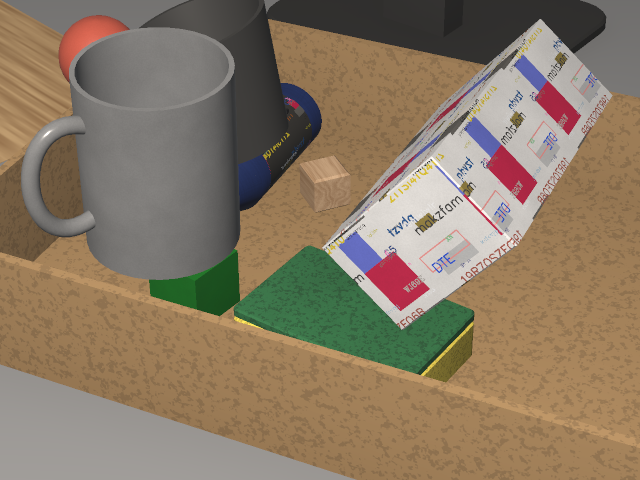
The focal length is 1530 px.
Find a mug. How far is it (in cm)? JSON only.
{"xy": [149, 155], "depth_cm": 79.0}
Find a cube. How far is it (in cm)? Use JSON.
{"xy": [325, 183], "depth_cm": 94.3}
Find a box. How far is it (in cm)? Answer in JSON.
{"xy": [470, 177], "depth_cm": 75.6}
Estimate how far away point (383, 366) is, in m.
0.722
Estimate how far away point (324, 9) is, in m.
1.166
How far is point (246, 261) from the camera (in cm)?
91.3
